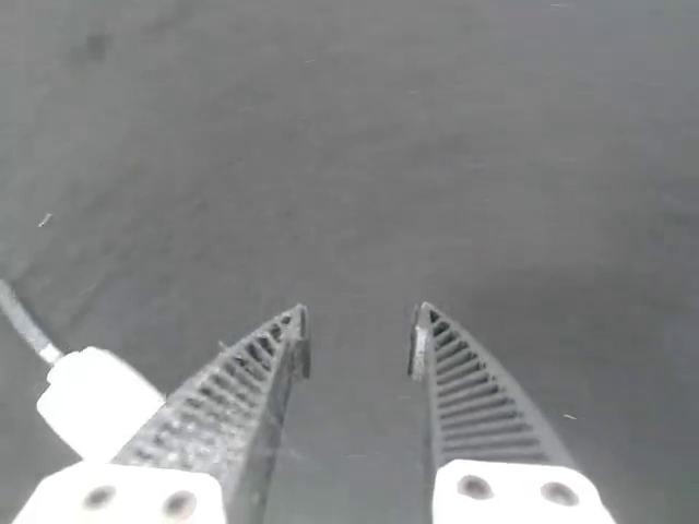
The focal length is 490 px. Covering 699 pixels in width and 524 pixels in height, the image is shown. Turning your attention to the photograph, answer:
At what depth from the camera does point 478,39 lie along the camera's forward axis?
254 millimetres

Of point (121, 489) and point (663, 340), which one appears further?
point (663, 340)

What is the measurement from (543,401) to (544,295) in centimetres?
4.3

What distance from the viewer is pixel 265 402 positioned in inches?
3.87

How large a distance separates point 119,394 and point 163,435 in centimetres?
12.8

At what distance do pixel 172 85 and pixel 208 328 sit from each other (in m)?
0.131

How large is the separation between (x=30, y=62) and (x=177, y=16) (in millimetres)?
85

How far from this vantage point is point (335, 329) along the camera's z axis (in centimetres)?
21.2

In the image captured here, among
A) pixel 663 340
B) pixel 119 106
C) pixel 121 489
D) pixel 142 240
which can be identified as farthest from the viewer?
pixel 119 106

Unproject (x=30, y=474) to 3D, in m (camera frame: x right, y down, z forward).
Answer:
(-0.128, 0.090, 0.203)

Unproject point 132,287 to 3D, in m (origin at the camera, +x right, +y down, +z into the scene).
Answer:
(-0.095, 0.015, 0.226)

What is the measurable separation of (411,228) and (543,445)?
14.5 cm

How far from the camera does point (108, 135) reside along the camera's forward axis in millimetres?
253

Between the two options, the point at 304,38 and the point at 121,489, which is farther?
the point at 304,38

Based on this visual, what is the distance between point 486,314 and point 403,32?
153 mm

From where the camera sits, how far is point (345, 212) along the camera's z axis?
0.753ft

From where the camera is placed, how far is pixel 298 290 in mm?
219

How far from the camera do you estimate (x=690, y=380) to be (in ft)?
0.641

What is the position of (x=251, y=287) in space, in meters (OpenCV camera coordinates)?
(-0.041, 0.015, 0.221)

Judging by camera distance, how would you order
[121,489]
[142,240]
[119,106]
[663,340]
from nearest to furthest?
[121,489]
[663,340]
[142,240]
[119,106]

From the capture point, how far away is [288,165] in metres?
0.240

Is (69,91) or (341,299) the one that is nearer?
(341,299)

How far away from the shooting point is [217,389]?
0.099m
